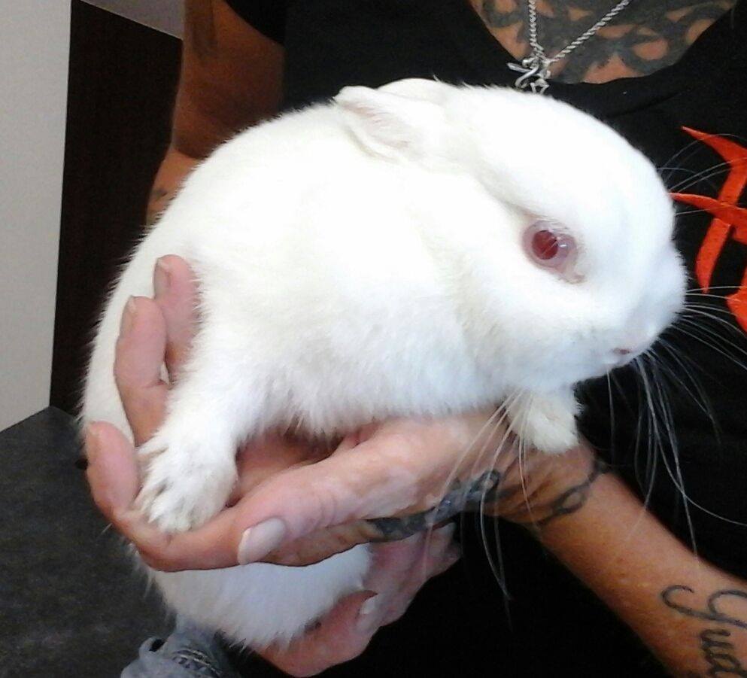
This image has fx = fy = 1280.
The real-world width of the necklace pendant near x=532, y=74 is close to 1.7 centimeters.
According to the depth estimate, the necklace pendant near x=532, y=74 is 54.4 centimeters from the camera.
